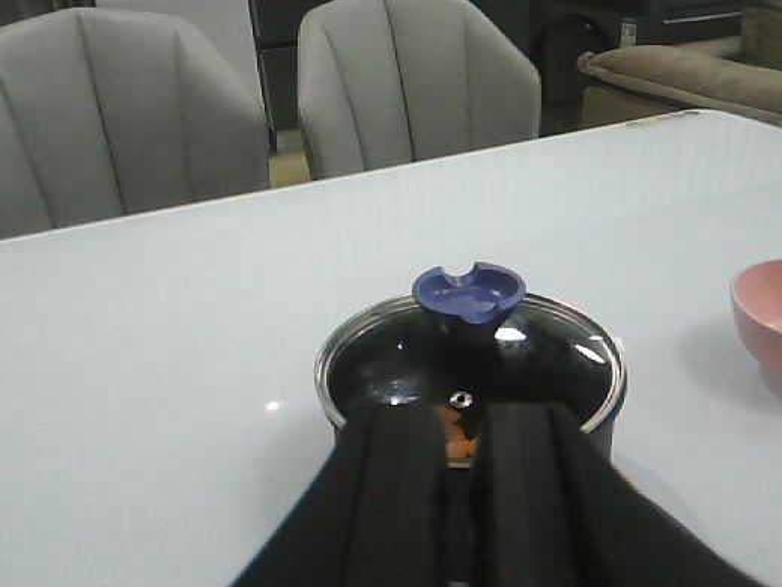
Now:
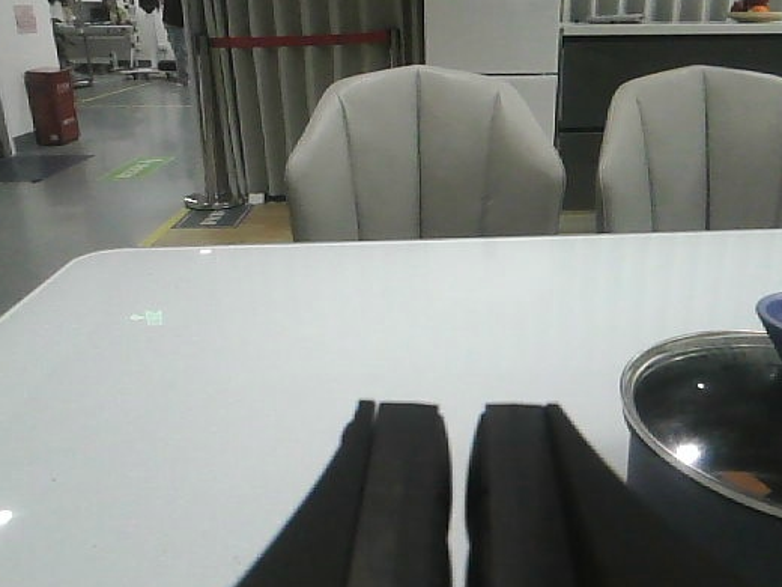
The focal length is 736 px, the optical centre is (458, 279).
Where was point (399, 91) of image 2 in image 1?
[59, 41]
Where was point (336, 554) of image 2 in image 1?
on the gripper
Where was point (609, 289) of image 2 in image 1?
[319, 244]
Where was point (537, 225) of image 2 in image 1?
[247, 170]
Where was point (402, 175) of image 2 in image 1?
[84, 135]
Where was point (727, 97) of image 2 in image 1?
[408, 19]
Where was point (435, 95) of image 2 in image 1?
[104, 42]
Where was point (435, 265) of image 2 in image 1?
[137, 248]
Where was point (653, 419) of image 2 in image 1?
[346, 397]
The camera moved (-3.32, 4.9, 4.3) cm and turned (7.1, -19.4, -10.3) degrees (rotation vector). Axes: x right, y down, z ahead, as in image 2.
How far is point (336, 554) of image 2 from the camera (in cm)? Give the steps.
In image 1: it moves with the camera, so can't triangulate
Estimated depth ≈ 7.7 cm
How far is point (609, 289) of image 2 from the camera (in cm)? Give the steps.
In image 1: (319, 244)
Lens distortion: small
Corrected for the turn = (319, 244) rotated by (-7.1, 19.4, 10.3) degrees = (570, 334)
Disparity in y = 334 − 289 = 45 px
Pixels from centre = 334 − 279 = 55 px
Depth = (focal length × move down − pixels from centre × move ahead) ÷ disparity = (736 × 4.9 − 55 × 4.3) ÷ 45 = (3606.4 − 236.5) ÷ 45 = 3369.9 ÷ 45 = 74.9 cm
